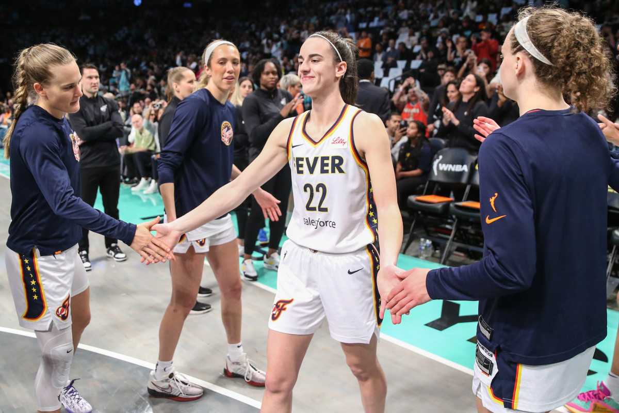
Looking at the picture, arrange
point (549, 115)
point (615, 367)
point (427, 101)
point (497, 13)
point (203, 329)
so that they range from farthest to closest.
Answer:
point (497, 13) → point (427, 101) → point (203, 329) → point (615, 367) → point (549, 115)

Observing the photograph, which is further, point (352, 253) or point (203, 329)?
point (203, 329)

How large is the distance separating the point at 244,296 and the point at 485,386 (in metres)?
3.11

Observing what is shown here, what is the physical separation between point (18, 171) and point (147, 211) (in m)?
5.52

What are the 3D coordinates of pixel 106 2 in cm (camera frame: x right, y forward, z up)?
(-1074, 2739, 1074)

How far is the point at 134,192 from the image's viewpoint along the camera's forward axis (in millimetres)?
9227

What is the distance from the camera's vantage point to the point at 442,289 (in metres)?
1.42

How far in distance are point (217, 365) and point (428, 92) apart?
689 cm

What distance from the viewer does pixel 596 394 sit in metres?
2.74

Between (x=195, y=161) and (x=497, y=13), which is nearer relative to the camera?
(x=195, y=161)

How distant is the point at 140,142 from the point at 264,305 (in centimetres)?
588

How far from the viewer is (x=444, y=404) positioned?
110 inches

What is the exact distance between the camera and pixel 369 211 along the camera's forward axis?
7.05 ft

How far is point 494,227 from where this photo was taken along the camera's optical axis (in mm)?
1341

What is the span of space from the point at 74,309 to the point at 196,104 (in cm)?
124

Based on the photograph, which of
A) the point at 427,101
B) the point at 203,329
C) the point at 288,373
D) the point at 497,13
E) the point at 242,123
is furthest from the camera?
the point at 497,13

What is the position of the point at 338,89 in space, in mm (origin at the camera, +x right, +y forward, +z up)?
(122, 2166, 488)

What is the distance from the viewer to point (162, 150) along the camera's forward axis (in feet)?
9.62

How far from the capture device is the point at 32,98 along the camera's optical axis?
2.43 meters

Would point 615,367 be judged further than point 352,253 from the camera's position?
Yes

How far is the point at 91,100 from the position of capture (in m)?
5.14

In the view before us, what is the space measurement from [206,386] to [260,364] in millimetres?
399

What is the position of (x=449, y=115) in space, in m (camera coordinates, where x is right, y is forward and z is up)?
(1.52, 5.64, 0.99)
